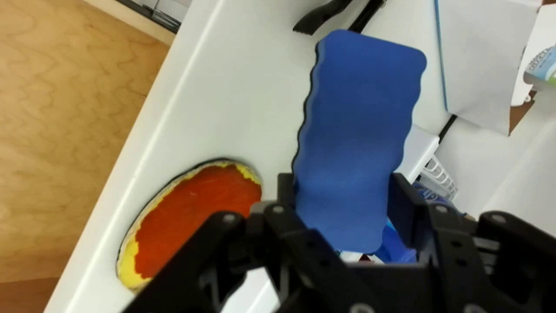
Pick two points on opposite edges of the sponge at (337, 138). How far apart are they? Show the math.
Real size ≈ 5.3 cm
Endpoints: (299, 130), (402, 153)
Size in pixels = √((402 − 299)² + (153 − 130)²) = 106 px
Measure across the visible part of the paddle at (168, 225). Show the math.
Real size ≈ 15.6 cm
Endpoints: (116, 262), (251, 168)
Size in pixels = √((251 − 116)² + (262 − 168)²) = 165 px
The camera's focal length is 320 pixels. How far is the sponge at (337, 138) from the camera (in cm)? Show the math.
Distance from the camera = focal length × real size / size in pixels = 320 × 5.3 / 106 = 16.0 cm
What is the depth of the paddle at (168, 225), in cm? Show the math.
Distance from the camera = focal length × real size / size in pixels = 320 × 15.6 / 165 = 30.3 cm
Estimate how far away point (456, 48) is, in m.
0.49
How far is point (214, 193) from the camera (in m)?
0.32
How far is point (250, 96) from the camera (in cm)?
30.8
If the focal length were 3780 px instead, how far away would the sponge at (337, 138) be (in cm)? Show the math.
Distance from the camera = focal length × real size / size in pixels = 3780 × 5.3 / 106 = 189.0 cm
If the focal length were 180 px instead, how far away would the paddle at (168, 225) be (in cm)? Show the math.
Distance from the camera = focal length × real size / size in pixels = 180 × 15.6 / 165 = 17.0 cm
